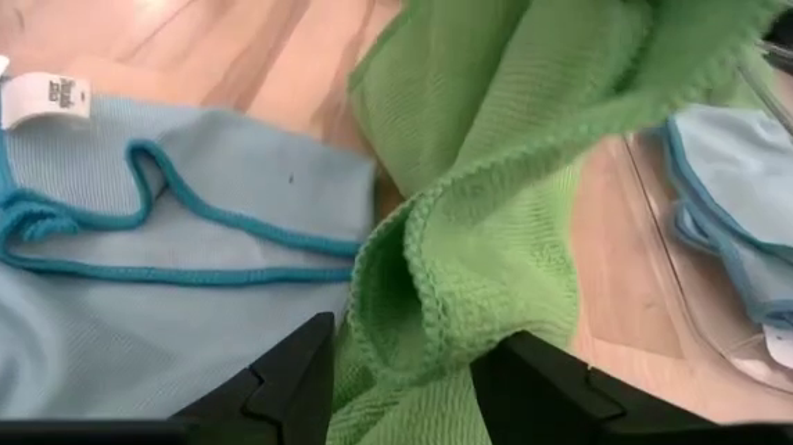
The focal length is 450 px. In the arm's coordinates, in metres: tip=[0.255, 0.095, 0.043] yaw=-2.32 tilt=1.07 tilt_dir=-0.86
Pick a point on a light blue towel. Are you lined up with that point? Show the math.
Light blue towel: pixel (42, 344)
Spot straight below the gripper: (400, 327)
Error right in the picture: about -0.094 m
Error up in the picture: about 0.004 m
Picture right, in the arm's axes = (cos(yaw), sin(yaw)) = (cos(-2.32), sin(-2.32)) = (-0.681, -0.732)
Picture up, in the arm's axes = (-sin(yaw), cos(yaw)) = (0.732, -0.681)
Move = error right * picture right + error up * picture up = -0.094 * (-0.681, -0.732) + 0.004 * (0.732, -0.681) = (0.067, 0.066) m
Target = tip + move = (0.255, 0.095) + (0.067, 0.066) = (0.322, 0.161) m
Length of the move = sqrt(0.067^2 + 0.066^2) = 0.094 m
Lined up (within 0.02 m)? 0.094 >= 0.02, so no
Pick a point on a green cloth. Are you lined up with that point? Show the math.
Green cloth: pixel (442, 111)
Spot straight below the gripper: (400, 327)
Error right in the picture: about 0.019 m
Error up in the picture: about 0.086 m
Picture right, in the arm's axes = (cos(yaw), sin(yaw)) = (cos(-2.32), sin(-2.32)) = (-0.681, -0.732)
Picture up, in the arm's axes = (-sin(yaw), cos(yaw)) = (0.732, -0.681)
Move = error right * picture right + error up * picture up = 0.019 * (-0.681, -0.732) + 0.086 * (0.732, -0.681) = (0.050, -0.072) m
Target = tip + move = (0.255, 0.095) + (0.050, -0.072) = (0.305, 0.023) m
Length of the move = sqrt(0.050^2 + (-0.072)^2) = 0.088 m
Lined up (within 0.02 m)? 0.088 >= 0.02, so no
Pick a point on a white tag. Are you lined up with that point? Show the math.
White tag: pixel (42, 94)
Spot straight below the gripper: (400, 327)
Error right in the picture: about -0.132 m
Error up in the picture: about 0.102 m
Picture right, in the arm's axes = (cos(yaw), sin(yaw)) = (cos(-2.32), sin(-2.32)) = (-0.681, -0.732)
Picture up, in the arm's axes = (-sin(yaw), cos(yaw)) = (0.732, -0.681)
Move = error right * picture right + error up * picture up = -0.132 * (-0.681, -0.732) + 0.102 * (0.732, -0.681) = (0.165, 0.027) m
Target = tip + move = (0.255, 0.095) + (0.165, 0.027) = (0.420, 0.122) m
Length of the move = sqrt(0.165^2 + 0.027^2) = 0.167 m
Lined up (within 0.02 m)? 0.167 >= 0.02, so no
